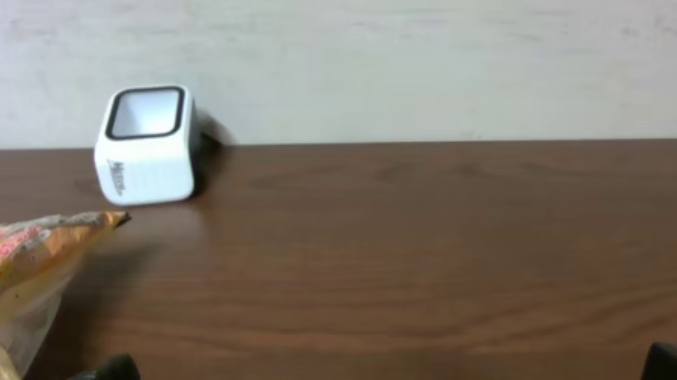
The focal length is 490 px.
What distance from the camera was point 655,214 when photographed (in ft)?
1.413

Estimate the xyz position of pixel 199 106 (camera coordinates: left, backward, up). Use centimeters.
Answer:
(16.4, -61.1, 10.0)

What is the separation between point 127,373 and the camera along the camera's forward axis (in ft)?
0.295

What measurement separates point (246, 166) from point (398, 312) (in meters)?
0.302

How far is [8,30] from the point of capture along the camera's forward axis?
587 millimetres

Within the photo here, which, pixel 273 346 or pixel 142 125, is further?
pixel 142 125

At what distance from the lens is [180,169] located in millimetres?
493

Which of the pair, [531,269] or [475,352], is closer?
[475,352]

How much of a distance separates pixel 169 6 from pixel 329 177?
9.96 inches

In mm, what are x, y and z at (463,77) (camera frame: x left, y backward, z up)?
(-147, -566, 130)

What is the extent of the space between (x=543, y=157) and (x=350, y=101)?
9.30 inches

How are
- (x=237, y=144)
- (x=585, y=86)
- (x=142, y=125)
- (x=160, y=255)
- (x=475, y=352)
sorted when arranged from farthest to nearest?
(x=237, y=144)
(x=585, y=86)
(x=142, y=125)
(x=160, y=255)
(x=475, y=352)

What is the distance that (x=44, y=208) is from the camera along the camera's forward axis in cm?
52.1

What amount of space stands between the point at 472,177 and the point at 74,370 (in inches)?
15.53

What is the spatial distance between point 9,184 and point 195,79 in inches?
9.24

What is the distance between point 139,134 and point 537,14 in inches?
17.07

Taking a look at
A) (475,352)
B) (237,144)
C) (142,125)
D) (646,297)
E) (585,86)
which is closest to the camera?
(475,352)

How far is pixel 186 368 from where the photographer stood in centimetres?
31.6

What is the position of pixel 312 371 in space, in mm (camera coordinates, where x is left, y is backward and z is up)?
(16, -305, -115)

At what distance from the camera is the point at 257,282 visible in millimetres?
389

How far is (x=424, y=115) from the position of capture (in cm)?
59.3

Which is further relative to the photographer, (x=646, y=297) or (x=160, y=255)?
(x=160, y=255)

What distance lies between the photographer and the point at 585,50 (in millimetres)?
539
